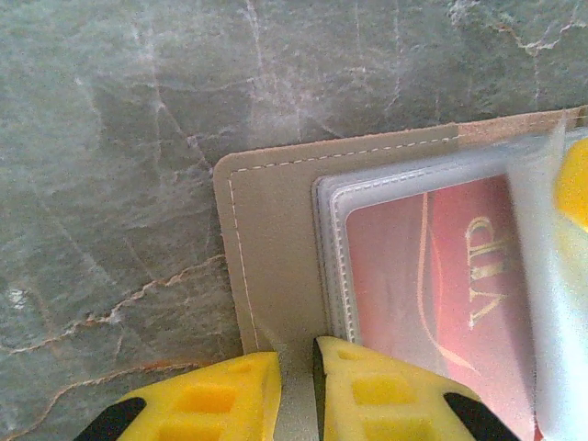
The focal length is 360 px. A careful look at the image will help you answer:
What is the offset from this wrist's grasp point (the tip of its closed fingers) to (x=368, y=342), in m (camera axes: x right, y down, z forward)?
(0.019, -0.003, 0.000)

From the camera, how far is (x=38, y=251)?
74 mm

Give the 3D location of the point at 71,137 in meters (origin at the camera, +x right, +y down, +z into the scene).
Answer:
(-0.043, -0.017, 0.070)

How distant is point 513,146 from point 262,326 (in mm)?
80

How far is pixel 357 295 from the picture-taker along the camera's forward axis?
0.09 m

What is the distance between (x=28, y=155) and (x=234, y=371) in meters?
0.06

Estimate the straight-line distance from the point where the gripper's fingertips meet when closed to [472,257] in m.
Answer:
0.06

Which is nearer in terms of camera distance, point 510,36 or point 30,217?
point 30,217

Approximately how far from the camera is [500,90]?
9.5 centimetres

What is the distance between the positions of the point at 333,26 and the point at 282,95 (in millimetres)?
19

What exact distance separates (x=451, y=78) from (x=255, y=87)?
5.0cm

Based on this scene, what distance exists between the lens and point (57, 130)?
2.74 inches

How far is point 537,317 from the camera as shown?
0.11 meters

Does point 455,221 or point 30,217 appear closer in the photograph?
point 30,217

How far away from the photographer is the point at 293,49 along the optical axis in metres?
0.08

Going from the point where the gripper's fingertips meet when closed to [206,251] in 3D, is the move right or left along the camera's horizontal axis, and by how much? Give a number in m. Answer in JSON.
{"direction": "left", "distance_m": 0.020}

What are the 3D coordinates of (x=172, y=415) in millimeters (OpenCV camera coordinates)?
(-20, 33, 61)

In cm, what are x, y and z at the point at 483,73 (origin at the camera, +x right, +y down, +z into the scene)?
(5.0, -3.8, 9.2)

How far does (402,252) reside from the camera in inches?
3.64

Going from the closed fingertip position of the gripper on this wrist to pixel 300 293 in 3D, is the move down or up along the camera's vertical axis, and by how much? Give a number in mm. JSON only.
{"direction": "up", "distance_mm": 17}

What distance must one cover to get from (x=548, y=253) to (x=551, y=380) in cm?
4.6

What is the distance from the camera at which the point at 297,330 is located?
0.297 ft

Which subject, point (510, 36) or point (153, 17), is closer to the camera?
point (153, 17)

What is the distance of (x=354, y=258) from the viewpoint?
88 mm
